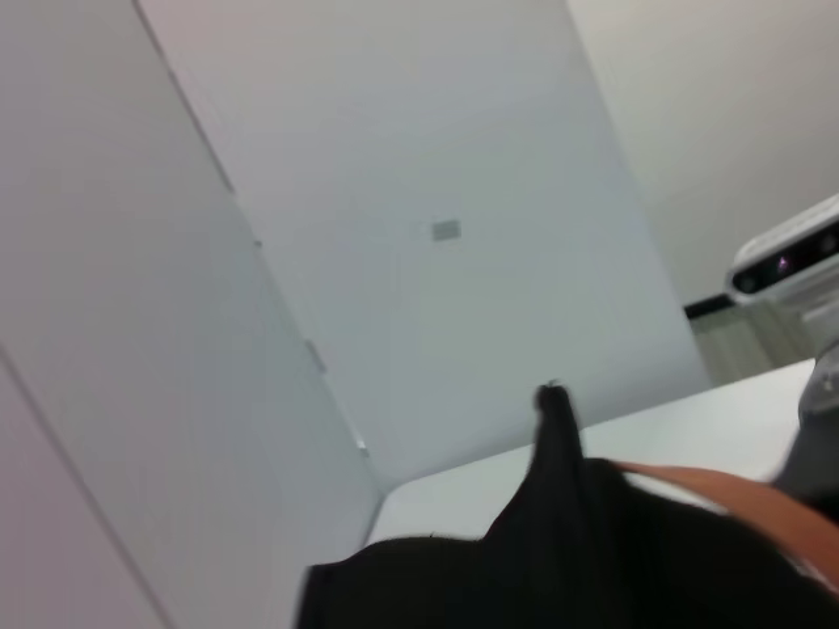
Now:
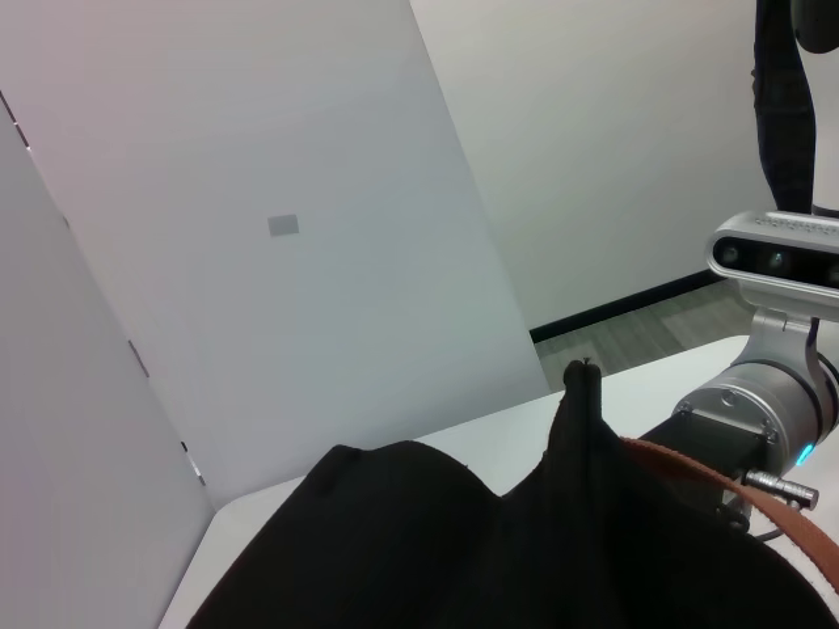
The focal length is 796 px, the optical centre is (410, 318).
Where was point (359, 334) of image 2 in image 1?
[517, 331]
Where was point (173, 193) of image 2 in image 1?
[344, 204]
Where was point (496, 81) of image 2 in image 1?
[641, 55]
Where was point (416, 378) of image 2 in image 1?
[573, 373]
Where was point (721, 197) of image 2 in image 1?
out of view
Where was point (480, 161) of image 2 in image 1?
[625, 138]
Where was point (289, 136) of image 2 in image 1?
[449, 147]
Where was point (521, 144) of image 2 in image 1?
[668, 118]
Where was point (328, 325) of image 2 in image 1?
[487, 323]
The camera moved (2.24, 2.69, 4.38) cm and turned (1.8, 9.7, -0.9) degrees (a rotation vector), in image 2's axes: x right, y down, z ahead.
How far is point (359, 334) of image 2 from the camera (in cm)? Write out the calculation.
Same point in image 1: (517, 331)
Lens distortion: small
Corrected for the turn = (517, 331) rotated by (-1.8, -9.7, 0.9) degrees = (381, 356)
Parallax in x = 381 - 359 = 22 px
Pixels from centre = 381 - 410 = -29 px
Depth = (focal length · move right - pixels from centre · move ahead) / parallax = (796 · 2.24 - (-29) · 4.38) / 22 = (1783.04 - (-127.02)) / 22 = 1910.06 / 22 = 86.8 cm
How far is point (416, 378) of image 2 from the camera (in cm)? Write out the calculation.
Same point in image 1: (573, 373)
Lens distortion: small
Corrected for the turn = (573, 373) rotated by (-1.8, -9.7, 0.9) degrees = (435, 398)
Parallax in y = 398 - 378 = 20 px
Pixels from centre = 398 - 318 = 80 px
Depth = (focal length · move down - pixels from centre · move ahead) / parallax = (796 · 2.69 - 80 · 4.38) / 20 = (2141.24 - 350.4) / 20 = 1790.84 / 20 = 89.5 cm
